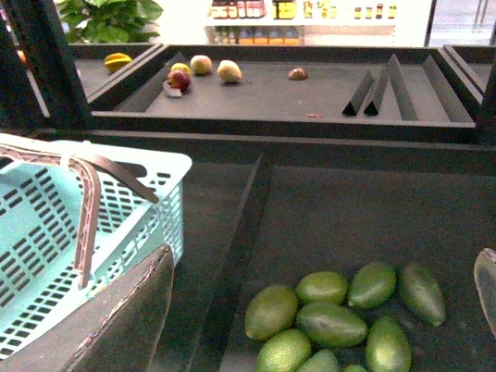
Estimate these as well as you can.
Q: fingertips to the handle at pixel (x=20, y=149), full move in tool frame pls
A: left 0.309 meters, down 0.104 meters and forward 0.286 meters
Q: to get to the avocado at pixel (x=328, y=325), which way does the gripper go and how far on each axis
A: right 0.040 meters, down 0.358 meters and forward 0.259 meters
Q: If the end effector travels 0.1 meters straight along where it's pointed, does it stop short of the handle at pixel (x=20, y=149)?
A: yes
